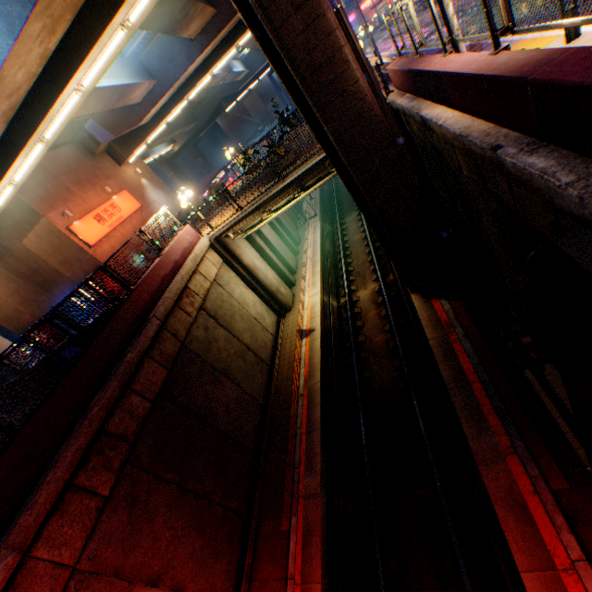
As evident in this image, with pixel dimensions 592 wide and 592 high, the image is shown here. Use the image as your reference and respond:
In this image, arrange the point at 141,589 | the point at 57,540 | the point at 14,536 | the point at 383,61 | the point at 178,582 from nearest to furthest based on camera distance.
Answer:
the point at 14,536 → the point at 57,540 → the point at 141,589 → the point at 178,582 → the point at 383,61

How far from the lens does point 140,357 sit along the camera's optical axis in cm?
881

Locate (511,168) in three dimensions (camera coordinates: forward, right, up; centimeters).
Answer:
(387, 281, 166)

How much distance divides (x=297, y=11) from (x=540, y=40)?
5377 mm

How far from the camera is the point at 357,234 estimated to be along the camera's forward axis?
21.5m

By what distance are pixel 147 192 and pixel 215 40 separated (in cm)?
1261

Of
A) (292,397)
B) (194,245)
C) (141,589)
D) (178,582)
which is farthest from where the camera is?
(194,245)

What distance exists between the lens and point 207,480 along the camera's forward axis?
29.7ft

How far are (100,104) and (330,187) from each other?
22440 millimetres

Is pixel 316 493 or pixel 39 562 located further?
pixel 316 493

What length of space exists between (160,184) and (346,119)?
24016mm

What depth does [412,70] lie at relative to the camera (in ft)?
24.6

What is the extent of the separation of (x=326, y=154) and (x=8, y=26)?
8.11 m

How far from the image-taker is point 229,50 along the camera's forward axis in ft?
61.7

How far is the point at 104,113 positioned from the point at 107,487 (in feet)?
76.0

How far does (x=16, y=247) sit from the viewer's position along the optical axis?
18.4 m

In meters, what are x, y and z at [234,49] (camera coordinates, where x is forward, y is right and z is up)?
(19.28, -4.01, 16.06)

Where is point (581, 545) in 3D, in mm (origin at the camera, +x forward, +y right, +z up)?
(5406, 5212, -4553)

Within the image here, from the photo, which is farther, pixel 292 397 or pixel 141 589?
pixel 292 397

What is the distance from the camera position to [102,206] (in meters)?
20.3

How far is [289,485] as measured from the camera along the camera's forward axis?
32.0ft

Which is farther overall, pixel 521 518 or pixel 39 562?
pixel 521 518

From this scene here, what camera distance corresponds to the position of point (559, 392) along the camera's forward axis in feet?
23.3
